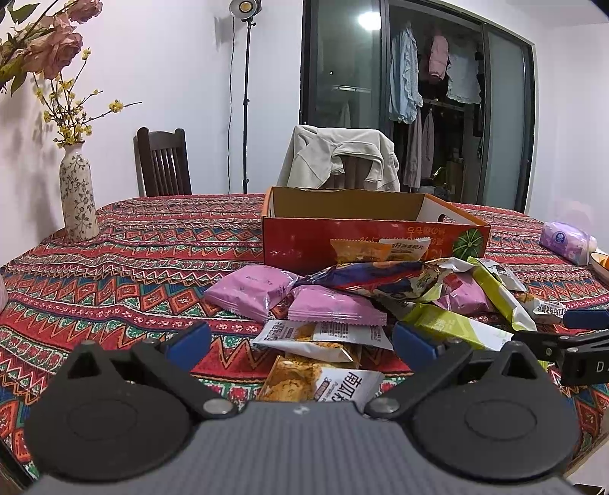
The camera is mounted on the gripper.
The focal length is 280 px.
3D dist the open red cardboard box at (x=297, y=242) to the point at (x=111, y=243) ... 0.33 m.
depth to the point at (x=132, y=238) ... 0.44 m.
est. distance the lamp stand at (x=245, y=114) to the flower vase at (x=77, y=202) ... 1.55 m.
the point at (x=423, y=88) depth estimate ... 2.52 m.
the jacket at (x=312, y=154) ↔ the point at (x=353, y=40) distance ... 1.34 m.
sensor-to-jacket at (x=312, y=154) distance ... 1.25 m.
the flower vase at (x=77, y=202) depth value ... 0.40 m.
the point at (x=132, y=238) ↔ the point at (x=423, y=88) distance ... 3.17 m.
